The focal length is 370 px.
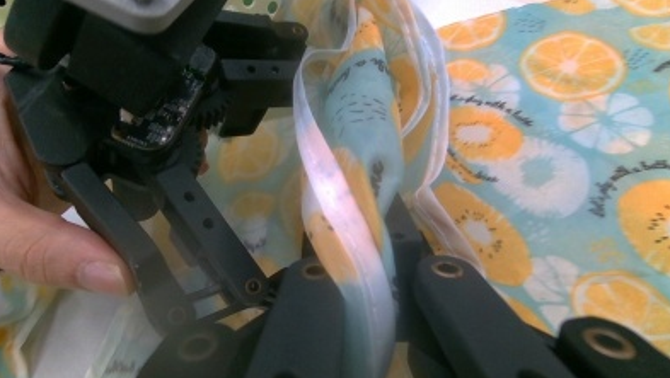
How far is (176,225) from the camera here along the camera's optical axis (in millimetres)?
117

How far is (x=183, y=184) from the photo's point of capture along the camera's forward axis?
0.118 meters

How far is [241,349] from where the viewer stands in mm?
59

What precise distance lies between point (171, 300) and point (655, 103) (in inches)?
9.50

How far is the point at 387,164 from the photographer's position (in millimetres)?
93

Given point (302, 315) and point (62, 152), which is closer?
point (302, 315)

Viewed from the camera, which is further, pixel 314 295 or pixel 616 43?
pixel 616 43

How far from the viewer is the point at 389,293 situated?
7.6cm

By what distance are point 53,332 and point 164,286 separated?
15.8 centimetres

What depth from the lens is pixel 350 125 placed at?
9.9cm

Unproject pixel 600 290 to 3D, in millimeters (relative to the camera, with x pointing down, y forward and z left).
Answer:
(43, 157, -112)

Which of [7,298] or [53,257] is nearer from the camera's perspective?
[53,257]

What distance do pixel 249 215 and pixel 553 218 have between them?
156 millimetres

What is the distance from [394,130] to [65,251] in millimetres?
107

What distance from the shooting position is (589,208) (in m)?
0.175

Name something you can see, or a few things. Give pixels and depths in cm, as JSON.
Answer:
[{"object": "fruit-print fabric bag", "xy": [553, 148], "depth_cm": 19.4}]

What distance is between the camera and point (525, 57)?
226 millimetres

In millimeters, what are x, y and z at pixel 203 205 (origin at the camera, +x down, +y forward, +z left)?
(5, 117, 42)
